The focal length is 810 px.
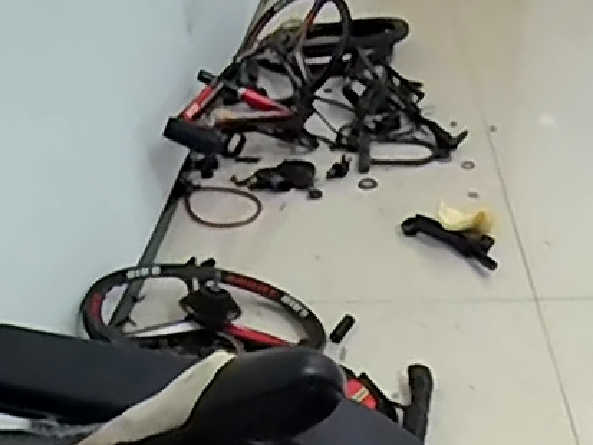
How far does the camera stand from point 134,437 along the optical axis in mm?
332

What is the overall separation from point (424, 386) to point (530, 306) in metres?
0.346

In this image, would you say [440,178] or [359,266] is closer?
[359,266]

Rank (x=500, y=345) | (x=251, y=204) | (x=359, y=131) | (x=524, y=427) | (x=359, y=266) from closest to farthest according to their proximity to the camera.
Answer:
(x=524, y=427)
(x=500, y=345)
(x=359, y=266)
(x=251, y=204)
(x=359, y=131)

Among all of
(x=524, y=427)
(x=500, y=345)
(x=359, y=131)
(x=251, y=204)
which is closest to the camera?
(x=524, y=427)

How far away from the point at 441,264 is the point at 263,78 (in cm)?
121.7

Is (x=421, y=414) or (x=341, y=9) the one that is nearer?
(x=421, y=414)

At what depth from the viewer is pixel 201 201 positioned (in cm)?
198.7

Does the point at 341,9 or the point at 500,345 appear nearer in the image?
the point at 500,345

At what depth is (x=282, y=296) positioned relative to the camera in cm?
156.3

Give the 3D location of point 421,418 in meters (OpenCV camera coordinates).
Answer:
(0.196, 0.307, 1.261)

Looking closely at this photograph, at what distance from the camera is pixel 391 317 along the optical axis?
5.102ft

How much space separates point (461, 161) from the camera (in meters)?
2.040

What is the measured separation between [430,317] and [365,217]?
0.410m

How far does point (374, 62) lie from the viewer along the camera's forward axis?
2.367 meters

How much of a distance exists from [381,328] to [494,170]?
697 millimetres

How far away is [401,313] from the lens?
5.162 feet

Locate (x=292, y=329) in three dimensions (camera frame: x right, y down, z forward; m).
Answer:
(-0.008, 0.196, 1.485)

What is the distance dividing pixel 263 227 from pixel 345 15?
86.6 cm

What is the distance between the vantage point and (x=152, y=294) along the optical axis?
163.2cm

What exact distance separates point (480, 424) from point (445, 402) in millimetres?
65

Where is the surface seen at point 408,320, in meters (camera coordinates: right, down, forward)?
(0.214, 0.188, 1.538)

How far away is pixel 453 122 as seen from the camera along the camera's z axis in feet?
7.179
